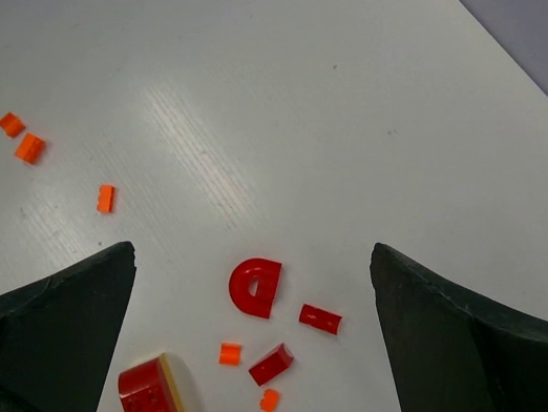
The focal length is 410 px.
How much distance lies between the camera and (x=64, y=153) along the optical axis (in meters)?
0.37

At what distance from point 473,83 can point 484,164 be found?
0.08m

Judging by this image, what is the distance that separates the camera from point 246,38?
0.40 metres

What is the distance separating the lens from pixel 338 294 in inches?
14.08

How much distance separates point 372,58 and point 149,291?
0.30 metres

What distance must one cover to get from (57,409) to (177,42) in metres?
0.36

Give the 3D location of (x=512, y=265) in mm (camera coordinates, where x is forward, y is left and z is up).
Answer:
(368, -212, -53)

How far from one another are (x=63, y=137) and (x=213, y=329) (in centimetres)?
22.1

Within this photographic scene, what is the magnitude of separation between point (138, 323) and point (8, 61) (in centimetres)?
27.6

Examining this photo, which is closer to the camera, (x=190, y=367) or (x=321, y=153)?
(x=190, y=367)

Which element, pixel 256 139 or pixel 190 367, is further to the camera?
pixel 256 139

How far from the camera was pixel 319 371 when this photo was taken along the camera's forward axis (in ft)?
1.14

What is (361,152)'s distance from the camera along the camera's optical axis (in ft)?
1.25

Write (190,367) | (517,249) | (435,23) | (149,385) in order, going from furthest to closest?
(435,23)
(517,249)
(190,367)
(149,385)

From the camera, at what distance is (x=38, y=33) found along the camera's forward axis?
389mm

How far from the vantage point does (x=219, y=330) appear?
13.74 inches

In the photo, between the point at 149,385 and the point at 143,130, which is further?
the point at 143,130

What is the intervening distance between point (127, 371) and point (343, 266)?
0.20 meters

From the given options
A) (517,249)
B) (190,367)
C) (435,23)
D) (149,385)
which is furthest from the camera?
(435,23)

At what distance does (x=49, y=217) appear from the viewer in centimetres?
36.0

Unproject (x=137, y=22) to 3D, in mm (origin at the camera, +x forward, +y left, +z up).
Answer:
(394, 133, 178)

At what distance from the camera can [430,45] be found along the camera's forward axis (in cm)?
40.1

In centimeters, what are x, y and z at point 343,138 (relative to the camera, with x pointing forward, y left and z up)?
(38.2, -6.4, 6.3)
